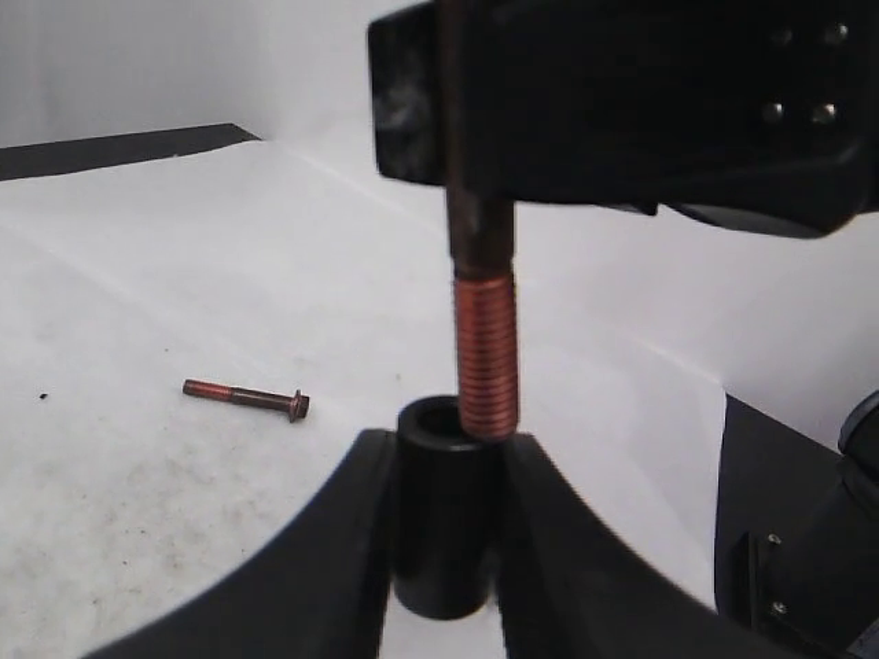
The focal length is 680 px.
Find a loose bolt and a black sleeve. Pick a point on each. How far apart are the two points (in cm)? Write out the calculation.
Loose bolt: at (250, 398), depth ~ 41.4 cm
Black sleeve: at (447, 515), depth ~ 10.6 cm
Difference in the image plane ~ 12.0 cm
Depth difference = 41.4 - 10.6 = 30.8 cm
Straight-line distance = sqrt(difference in the image plane**2 + depth difference**2) = sqrt(12.0**2 + 30.8**2) = 33.1 cm
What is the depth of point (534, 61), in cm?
7.5
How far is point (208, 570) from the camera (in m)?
0.313
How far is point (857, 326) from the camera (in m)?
0.631
